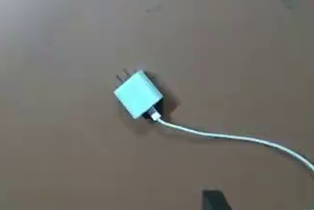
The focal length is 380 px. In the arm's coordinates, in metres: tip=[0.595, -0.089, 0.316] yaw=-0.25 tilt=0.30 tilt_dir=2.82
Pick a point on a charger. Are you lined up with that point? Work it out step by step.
Charger: at (139, 92)
Going straight down, the gripper lands at: (185, 84)
Gap right in the picture: about -0.051 m
Gap up in the picture: about -0.007 m
Picture right, in the arm's axes = (cos(yaw), sin(yaw)) = (cos(-0.25), sin(-0.25)) = (0.969, -0.247)
Picture up, in the arm's axes = (-sin(yaw), cos(yaw)) = (0.247, 0.969)
Move = gap right * picture right + gap up * picture up = -0.051 * (0.969, -0.247) + (-0.007) * (0.247, 0.969) = (-0.051, 0.006) m
Goal = tip + move = (0.595, -0.089) + (-0.051, 0.006) = (0.544, -0.083) m
Distance to move = sqrt((-0.051)^2 + 0.006^2) = 0.051 m
Lined up (within 0.02 m)? 0.051 >= 0.02, so no
